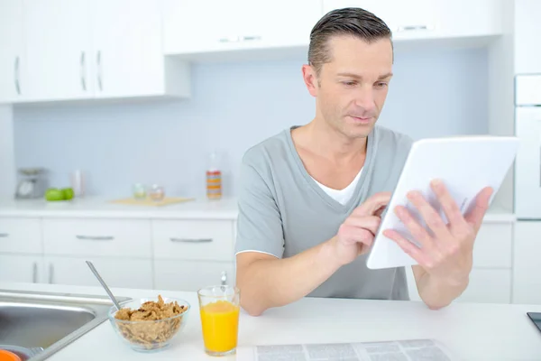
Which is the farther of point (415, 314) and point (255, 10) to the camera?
point (255, 10)

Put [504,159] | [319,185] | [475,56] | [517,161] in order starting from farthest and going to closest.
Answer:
[475,56] → [517,161] → [319,185] → [504,159]

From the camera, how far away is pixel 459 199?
0.88 meters

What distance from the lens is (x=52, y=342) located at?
49.3 inches

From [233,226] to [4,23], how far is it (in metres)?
1.81

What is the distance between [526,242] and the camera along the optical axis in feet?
7.42

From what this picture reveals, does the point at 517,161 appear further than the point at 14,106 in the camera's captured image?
No

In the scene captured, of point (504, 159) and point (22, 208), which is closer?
point (504, 159)

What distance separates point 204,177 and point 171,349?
2.16 metres

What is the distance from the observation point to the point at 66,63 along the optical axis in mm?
2873

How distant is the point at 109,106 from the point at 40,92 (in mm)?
422

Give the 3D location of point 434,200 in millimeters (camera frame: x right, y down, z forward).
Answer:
(268, 33, 854)

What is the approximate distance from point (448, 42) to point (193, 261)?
1657 millimetres

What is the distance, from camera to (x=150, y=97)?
9.61ft

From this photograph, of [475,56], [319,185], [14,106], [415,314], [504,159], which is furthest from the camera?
[14,106]

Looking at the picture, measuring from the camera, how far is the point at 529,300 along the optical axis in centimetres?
228

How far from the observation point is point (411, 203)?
2.76 ft

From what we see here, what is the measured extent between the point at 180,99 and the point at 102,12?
2.08 feet

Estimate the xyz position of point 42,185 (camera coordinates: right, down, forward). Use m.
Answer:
(-1.47, 0.03, 3.36)

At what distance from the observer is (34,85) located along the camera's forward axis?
9.60 ft

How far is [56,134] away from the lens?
11.0ft

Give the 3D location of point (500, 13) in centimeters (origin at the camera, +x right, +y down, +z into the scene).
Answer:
(105, -76, 237)

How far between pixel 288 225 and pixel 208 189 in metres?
1.54
